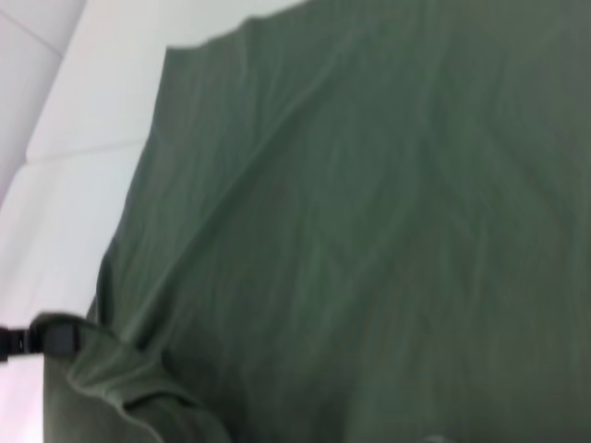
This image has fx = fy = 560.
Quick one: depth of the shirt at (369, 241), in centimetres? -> I'd say 39 cm.
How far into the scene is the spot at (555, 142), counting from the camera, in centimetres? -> Close to 34 cm.
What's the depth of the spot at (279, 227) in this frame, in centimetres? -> Approximately 45 cm.
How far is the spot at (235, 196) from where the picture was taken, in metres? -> Roughly 0.50 m.
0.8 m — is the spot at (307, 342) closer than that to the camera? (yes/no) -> Yes.
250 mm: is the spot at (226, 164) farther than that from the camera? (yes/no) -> Yes.
